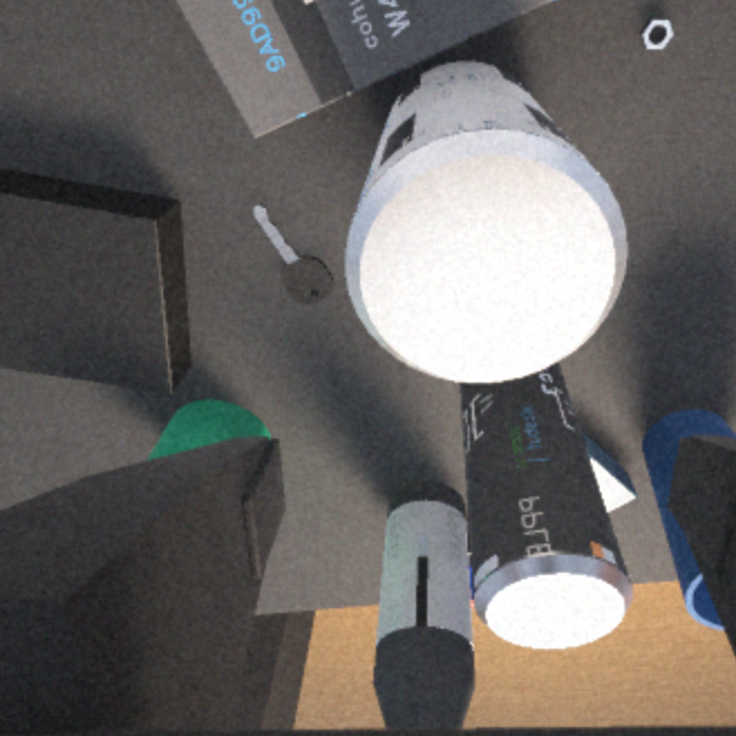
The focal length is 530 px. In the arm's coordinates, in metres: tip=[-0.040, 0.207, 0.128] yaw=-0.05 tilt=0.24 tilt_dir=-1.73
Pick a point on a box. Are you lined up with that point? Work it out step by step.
Box: pixel (54, 274)
Going straight down, the gripper lands at: (464, 318)
Offset right in the image ≈ -0.173 m
Offset up in the image ≈ -0.041 m, ignoring height (the point only appears above the landing spot because of the viewpoint)
Image right, in the arm's axes = (cos(yaw), sin(yaw)) = (cos(-0.05), sin(-0.05)) = (0.999, -0.050)
Image up, in the arm's axes = (-sin(yaw), cos(yaw)) = (0.050, 0.999)
Move = offset right × image right + offset up × image up = -0.173 × (0.999, -0.050) + (-0.041) × (0.050, 0.999) = (-0.175, -0.032) m
Goal = tip + move = (-0.040, 0.207) + (-0.175, -0.032) = (-0.215, 0.175) m
Distance to move = √((-0.175)² + (-0.032)²) = 0.178 m
Lined up (within 0.02 m)? 0.178 ≥ 0.02, so no
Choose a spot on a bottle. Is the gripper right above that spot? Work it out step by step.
Bottle: pixel (426, 611)
Going straight down, the gripper lands at: (464, 318)
Offset right in the image ≈ -0.008 m
Offset up in the image ≈ -0.201 m
Image right, in the arm's axes = (cos(yaw), sin(yaw)) = (cos(-0.05), sin(-0.05)) = (0.999, -0.050)
Image up, in the arm's axes = (-sin(yaw), cos(yaw)) = (0.050, 0.999)
Move = offset right × image right + offset up × image up = -0.008 × (0.999, -0.050) + (-0.201) × (0.050, 0.999) = (-0.018, -0.200) m
Goal = tip + move = (-0.040, 0.207) + (-0.018, -0.200) = (-0.058, 0.007) m
Distance to move = √((-0.018)² + (-0.200)²) = 0.201 m
Lined up (within 0.02 m)? 0.201 ≥ 0.02, so no
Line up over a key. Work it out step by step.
Key: pixel (298, 267)
Going straight down, the gripper lands at: (464, 318)
Offset right in the image ≈ -0.072 m
Offset up in the image ≈ -0.048 m, ignoring height (the point only appears above the landing spot because of the viewpoint)
Image right, in the arm's axes = (cos(yaw), sin(yaw)) = (cos(-0.05), sin(-0.05)) = (0.999, -0.050)
Image up, in the arm's axes = (-sin(yaw), cos(yaw)) = (0.050, 0.999)
Move = offset right × image right + offset up × image up = -0.072 × (0.999, -0.050) + (-0.048) × (0.050, 0.999) = (-0.074, -0.044) m
Goal = tip + move = (-0.040, 0.207) + (-0.074, -0.044) = (-0.114, 0.163) m
Distance to move = √((-0.074)² + (-0.044)²) = 0.086 m
Already lined up (within 0.02 m)? 0.086 ≥ 0.02, so no
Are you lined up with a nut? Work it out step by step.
Nut: pixel (663, 39)
Going straight down, the gripper lands at: (464, 318)
Offset right in the image ≈ 0.079 m
Offset up in the image ≈ 0.051 m
Image right, in the arm's axes = (cos(yaw), sin(yaw)) = (cos(-0.05), sin(-0.05)) = (0.999, -0.050)
Image up, in the arm's axes = (-sin(yaw), cos(yaw)) = (0.050, 0.999)
Move = offset right × image right + offset up × image up = 0.079 × (0.999, -0.050) + 0.051 × (0.050, 0.999) = (0.081, 0.047) m
Goal = tip + move = (-0.040, 0.207) + (0.081, 0.047) = (0.041, 0.254) m
Distance to move = √(0.081² + 0.047²) = 0.094 m
Lined up (within 0.02 m)? 0.094 ≥ 0.02, so no
